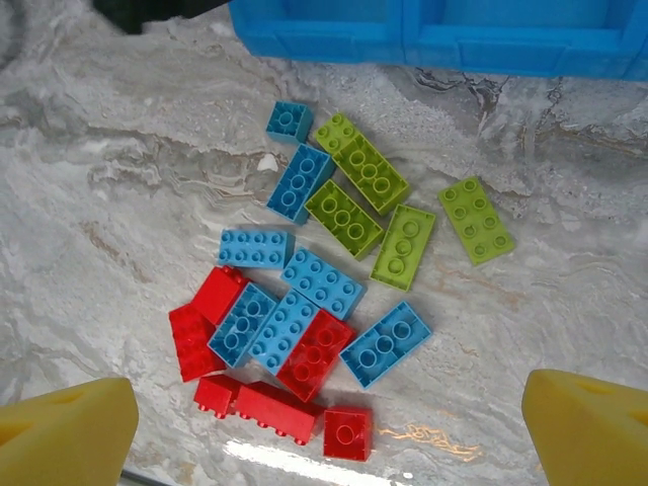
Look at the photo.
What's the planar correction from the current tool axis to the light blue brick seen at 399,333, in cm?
right 5.4, down 11.3
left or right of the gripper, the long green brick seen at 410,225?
right
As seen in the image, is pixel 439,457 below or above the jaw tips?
below
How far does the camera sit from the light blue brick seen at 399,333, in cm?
29.2
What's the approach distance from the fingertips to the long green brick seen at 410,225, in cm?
22.0
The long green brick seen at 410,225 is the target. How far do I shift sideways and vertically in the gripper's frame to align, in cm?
right 6.7, down 4.8
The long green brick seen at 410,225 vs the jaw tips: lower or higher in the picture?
higher
